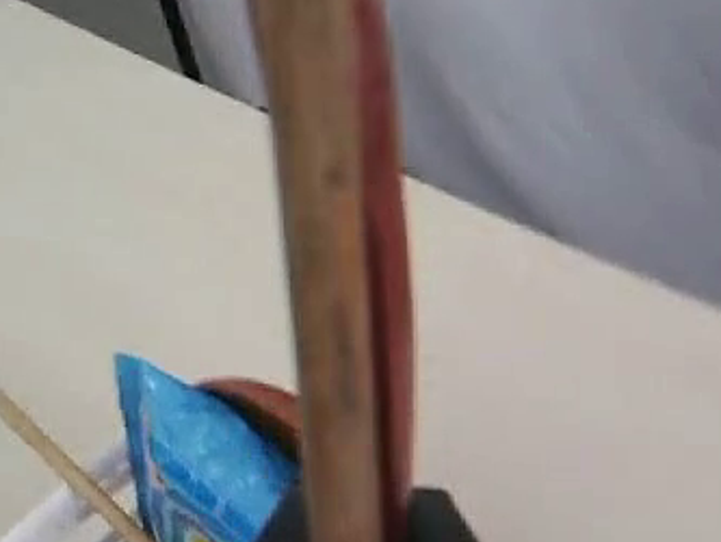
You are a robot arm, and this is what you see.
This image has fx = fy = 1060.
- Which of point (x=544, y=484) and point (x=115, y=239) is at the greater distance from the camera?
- Point (x=115, y=239)
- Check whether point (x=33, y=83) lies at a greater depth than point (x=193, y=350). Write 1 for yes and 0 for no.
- 1
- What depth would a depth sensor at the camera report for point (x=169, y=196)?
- Around 594 millimeters
